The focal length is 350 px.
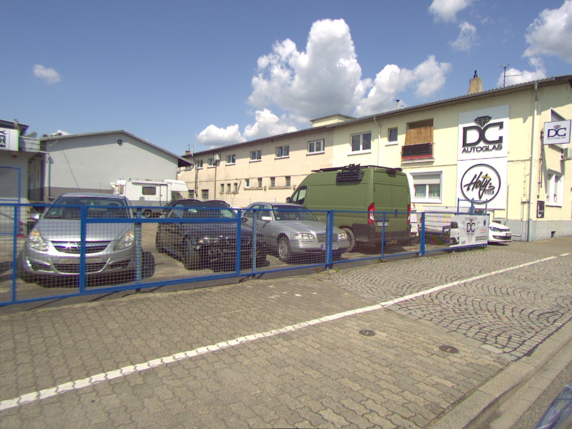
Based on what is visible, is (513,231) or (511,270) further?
(513,231)

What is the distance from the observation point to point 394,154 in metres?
22.4

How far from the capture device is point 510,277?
24.7 feet

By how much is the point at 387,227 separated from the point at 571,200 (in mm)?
17735

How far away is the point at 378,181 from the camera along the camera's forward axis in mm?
10235

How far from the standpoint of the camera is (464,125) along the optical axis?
19.0 m

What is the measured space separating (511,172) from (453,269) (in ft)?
40.0

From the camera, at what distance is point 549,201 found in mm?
17398

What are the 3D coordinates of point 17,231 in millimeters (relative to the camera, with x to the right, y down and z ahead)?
(-3142, 187, 4215)

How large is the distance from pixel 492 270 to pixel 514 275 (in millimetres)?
563

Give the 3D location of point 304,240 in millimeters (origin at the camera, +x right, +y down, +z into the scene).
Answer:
(431, 575, 8307)

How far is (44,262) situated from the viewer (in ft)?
14.4

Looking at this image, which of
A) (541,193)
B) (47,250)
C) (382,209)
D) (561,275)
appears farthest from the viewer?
(541,193)

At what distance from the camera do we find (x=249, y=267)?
784 cm

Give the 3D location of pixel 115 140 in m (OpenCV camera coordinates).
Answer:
(-15.00, -6.25, 31.44)

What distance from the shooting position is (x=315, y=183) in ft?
39.4

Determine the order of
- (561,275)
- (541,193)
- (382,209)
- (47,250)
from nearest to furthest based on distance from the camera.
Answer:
(47,250), (561,275), (382,209), (541,193)

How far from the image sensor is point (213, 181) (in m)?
40.8

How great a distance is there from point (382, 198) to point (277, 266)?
4.23 metres

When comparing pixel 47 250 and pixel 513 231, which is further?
pixel 513 231

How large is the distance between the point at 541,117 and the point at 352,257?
1354 centimetres

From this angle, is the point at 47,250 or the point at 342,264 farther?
the point at 342,264

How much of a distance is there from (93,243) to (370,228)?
263 inches
